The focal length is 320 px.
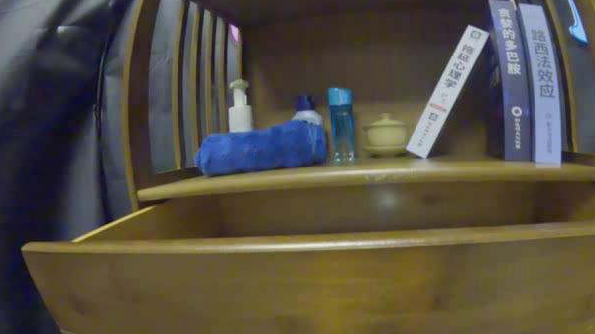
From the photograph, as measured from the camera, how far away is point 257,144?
40.9 cm

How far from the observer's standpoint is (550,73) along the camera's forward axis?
288 millimetres

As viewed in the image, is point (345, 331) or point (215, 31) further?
point (215, 31)

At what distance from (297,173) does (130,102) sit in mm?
229

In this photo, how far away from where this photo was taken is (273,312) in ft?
0.43

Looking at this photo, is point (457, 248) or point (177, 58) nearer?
point (457, 248)

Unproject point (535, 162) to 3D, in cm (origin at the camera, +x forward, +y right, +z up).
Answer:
(30.8, 27.2, 2.2)

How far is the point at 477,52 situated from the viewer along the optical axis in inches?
15.42

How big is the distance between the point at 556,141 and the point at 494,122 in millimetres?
143

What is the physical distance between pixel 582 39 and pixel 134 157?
0.96m

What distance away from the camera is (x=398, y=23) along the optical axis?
592 millimetres

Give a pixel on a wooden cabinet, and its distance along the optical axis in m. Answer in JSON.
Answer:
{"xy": [372, 63], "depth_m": 0.609}

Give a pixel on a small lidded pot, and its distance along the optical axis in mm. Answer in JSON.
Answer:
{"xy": [386, 134], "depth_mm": 512}

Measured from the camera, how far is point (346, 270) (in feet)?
0.40

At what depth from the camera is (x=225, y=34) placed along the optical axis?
1.942 ft

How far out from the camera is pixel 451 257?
11.1cm

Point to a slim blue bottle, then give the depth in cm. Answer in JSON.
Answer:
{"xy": [340, 125], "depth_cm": 55.1}

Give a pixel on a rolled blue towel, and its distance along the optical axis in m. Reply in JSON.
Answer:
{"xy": [261, 147], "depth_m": 0.409}

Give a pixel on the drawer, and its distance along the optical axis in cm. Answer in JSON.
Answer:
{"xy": [383, 292], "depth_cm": 11.8}

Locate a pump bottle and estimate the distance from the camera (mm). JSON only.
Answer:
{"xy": [239, 107], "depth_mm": 588}

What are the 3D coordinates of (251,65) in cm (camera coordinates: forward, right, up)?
(67.9, -10.9, 25.5)

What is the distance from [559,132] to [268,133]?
35.8 centimetres

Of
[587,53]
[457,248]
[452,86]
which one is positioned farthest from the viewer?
[587,53]
